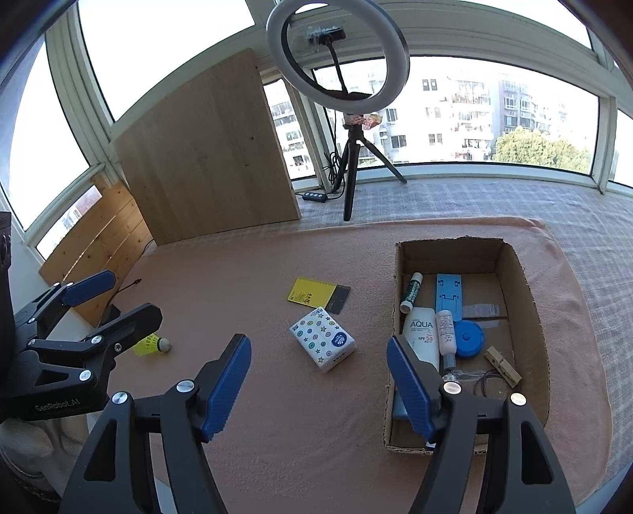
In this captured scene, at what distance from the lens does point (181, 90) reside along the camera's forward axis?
15.02 inches

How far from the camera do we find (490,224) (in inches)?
14.62

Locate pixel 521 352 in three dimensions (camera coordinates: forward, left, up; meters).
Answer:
(0.203, -0.242, -0.093)

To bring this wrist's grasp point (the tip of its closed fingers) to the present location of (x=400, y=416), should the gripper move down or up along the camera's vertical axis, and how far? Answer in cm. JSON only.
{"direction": "down", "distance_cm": 10.4}

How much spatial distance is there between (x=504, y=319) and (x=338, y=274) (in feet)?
0.881

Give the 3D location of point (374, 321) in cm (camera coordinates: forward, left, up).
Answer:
(32.4, -7.7, -6.4)

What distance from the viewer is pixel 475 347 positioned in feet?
0.773

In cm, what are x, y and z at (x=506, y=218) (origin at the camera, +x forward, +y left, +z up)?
(36.1, -36.7, 11.0)

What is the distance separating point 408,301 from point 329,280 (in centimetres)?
14.4

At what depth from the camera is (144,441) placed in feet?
0.177

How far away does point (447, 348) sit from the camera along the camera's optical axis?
234mm

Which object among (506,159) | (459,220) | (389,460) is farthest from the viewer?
(506,159)

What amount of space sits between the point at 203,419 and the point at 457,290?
32.8 cm

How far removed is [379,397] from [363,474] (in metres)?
0.096

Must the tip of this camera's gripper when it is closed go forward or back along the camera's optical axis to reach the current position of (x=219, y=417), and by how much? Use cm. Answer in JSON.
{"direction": "back", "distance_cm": 6.0}

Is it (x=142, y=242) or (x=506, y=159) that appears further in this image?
(x=142, y=242)

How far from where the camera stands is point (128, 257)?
2.217 ft

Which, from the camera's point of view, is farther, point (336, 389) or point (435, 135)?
point (435, 135)

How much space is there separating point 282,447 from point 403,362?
240mm

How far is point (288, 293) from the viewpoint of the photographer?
0.403 meters

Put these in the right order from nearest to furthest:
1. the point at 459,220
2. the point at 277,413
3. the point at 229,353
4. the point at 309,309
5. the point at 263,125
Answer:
the point at 229,353, the point at 277,413, the point at 309,309, the point at 459,220, the point at 263,125

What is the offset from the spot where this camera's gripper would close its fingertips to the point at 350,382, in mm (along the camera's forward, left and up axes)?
(147, -39, -95)

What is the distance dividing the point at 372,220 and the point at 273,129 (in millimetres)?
278

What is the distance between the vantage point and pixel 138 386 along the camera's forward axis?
1.135 feet

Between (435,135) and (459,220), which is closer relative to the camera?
(459,220)

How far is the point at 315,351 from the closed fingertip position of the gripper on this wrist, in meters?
0.169

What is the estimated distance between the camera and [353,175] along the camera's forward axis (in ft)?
1.504
